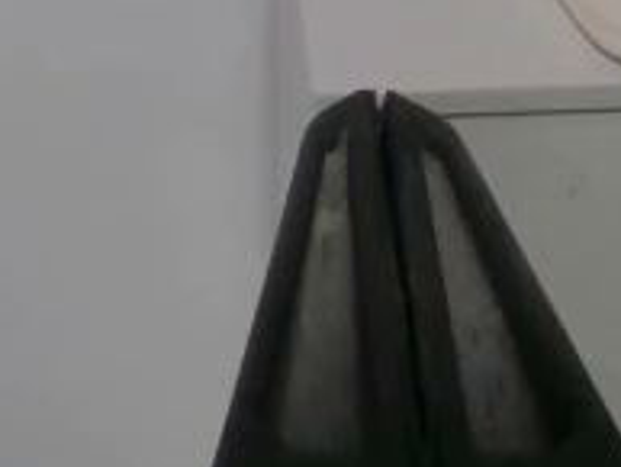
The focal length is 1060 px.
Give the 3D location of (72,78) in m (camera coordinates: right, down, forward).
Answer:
(-0.121, -0.078, 0.523)

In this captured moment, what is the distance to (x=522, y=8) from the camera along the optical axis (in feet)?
1.032

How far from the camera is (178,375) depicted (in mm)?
659

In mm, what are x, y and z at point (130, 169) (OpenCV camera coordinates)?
(-97, -35, 558)

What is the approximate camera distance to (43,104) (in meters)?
0.530

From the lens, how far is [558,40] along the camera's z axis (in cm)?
30.0

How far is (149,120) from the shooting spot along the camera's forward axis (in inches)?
21.32

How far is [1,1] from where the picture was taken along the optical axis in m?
0.494

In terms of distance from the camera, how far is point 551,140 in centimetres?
29.2

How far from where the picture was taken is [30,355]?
0.636m

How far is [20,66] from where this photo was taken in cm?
51.5
